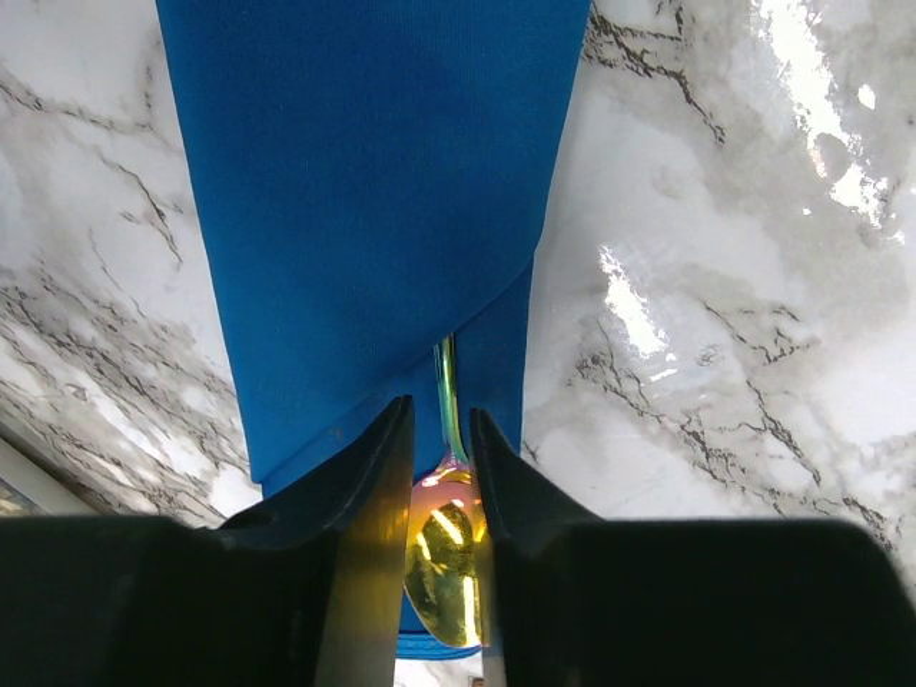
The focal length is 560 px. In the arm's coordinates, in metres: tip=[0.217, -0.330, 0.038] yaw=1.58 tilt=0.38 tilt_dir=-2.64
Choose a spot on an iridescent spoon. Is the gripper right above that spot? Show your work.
Iridescent spoon: at (447, 514)
Going straight down, the gripper lands at: (445, 398)
Error right in the image ≈ 0.001 m
Error up in the image ≈ -0.041 m
Image right, in the arm's axes = (cos(yaw), sin(yaw)) = (cos(1.58), sin(1.58)) = (-0.009, 1.000)
Image up, in the arm's axes = (-sin(yaw), cos(yaw)) = (-1.000, -0.009)
Move = error right × image right + error up × image up = 0.001 × (-0.009, 1.000) + (-0.041) × (-1.000, -0.009) = (0.041, 0.001) m
New position = tip + move = (0.217, -0.330) + (0.041, 0.001) = (0.258, -0.329) m
Length of the move = √(0.041² + 0.001²) = 0.041 m
Lined up (within 0.02 m)? 0.041 ≥ 0.02, so no
